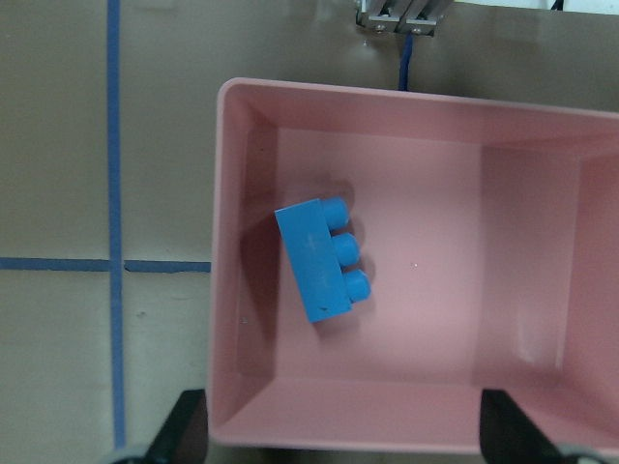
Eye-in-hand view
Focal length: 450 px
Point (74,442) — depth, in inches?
15.3 in.

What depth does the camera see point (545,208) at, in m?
0.399 m.

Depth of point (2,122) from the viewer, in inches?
14.5 in.

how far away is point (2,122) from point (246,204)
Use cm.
21.1 cm.

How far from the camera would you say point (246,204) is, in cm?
38.0 cm.

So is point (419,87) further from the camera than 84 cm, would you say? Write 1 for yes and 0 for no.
0

